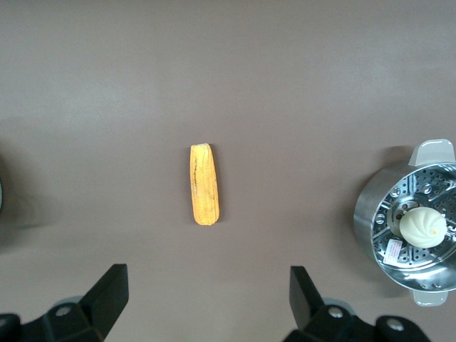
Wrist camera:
Question: How long is the corn? No need to be exact.
Answer: 152 millimeters.

Question: What's the minimum gripper opening that fits around the corn? No need to be exact.
Answer: 46 millimeters.

Question: depth of the corn
No need to be exact.
Answer: 504 millimeters.

